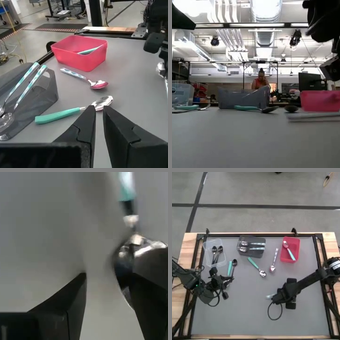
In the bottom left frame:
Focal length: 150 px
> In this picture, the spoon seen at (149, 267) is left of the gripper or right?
right
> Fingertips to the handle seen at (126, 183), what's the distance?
6.4 cm
